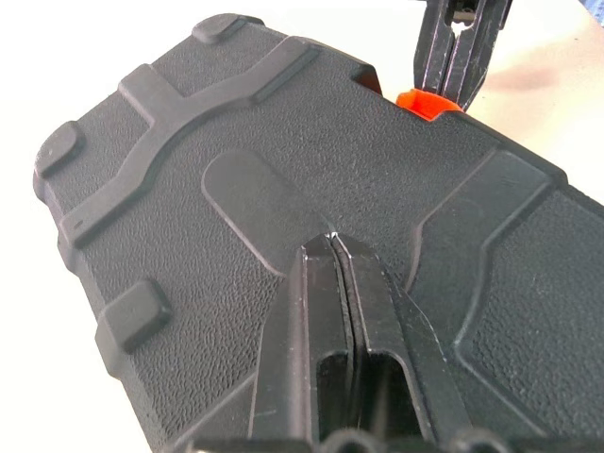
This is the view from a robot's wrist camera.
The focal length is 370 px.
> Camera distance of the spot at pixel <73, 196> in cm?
15.2cm.
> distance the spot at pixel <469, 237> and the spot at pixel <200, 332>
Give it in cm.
8.3cm.
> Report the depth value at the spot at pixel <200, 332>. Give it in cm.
11.3cm.
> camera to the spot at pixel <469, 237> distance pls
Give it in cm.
10.2cm.
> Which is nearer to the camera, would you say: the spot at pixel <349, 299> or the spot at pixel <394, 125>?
The spot at pixel <349, 299>.
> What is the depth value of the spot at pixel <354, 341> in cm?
6.3cm.
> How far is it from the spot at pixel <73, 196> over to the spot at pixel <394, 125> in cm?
13.0cm.
